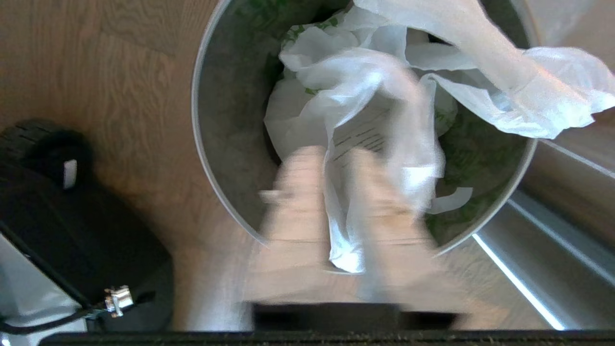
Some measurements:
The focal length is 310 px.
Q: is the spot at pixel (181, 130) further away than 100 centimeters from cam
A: No.
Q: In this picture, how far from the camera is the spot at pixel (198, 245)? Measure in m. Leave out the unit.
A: 0.603
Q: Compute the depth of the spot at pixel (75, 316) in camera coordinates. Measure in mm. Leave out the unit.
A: 359
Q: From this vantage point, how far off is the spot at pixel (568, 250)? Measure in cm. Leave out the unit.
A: 27.4
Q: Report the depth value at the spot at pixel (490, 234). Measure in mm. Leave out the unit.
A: 382
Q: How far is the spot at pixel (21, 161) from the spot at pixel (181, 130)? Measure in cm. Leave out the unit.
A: 21.9
